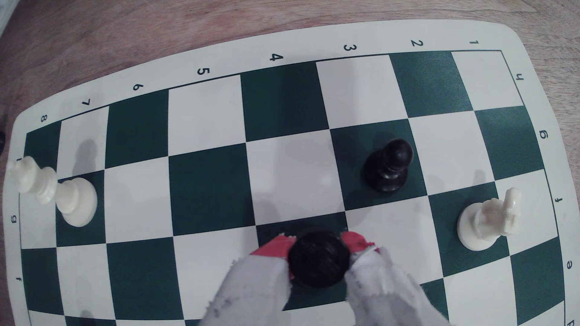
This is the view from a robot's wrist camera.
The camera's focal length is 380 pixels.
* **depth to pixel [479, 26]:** 19 cm
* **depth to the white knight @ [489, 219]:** 13 cm
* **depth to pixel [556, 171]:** 16 cm
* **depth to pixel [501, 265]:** 14 cm
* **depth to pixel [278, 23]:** 18 cm
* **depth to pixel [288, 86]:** 17 cm
